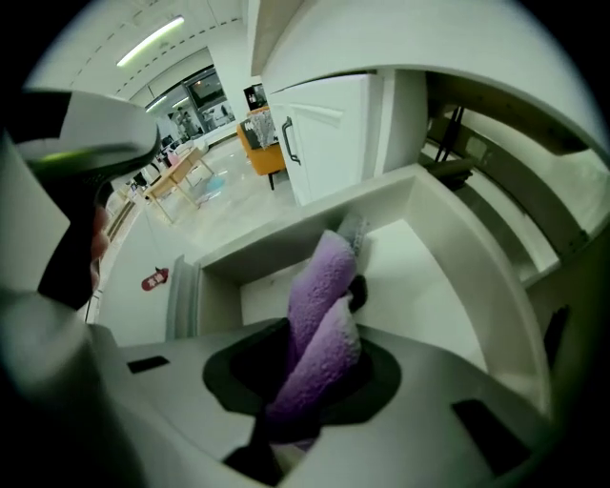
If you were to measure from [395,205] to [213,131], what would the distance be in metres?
4.598

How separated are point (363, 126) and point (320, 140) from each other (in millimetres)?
100

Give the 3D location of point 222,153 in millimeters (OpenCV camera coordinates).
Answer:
(-1486, -1636, 2091)

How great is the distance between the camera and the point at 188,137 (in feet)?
8.470

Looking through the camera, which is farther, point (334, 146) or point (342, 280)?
point (334, 146)

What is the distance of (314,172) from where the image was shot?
0.264 m

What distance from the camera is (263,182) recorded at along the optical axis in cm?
122.9

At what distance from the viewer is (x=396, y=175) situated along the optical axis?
101 millimetres

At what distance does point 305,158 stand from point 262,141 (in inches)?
28.76

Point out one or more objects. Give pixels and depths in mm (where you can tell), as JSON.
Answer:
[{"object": "open drawer", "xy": [458, 256]}, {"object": "purple cloth", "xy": [322, 285], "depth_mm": 89}]

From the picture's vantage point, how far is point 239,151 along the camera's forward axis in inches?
76.63

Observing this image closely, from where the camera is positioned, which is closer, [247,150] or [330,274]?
[330,274]

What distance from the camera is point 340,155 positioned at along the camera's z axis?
13.9 cm

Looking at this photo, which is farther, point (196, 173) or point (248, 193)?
point (196, 173)

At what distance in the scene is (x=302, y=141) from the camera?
247 mm

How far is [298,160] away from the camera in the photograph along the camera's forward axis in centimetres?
34.3

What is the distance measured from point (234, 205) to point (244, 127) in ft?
2.009

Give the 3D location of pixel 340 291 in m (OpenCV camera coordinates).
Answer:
(0.022, 0.029, 0.088)
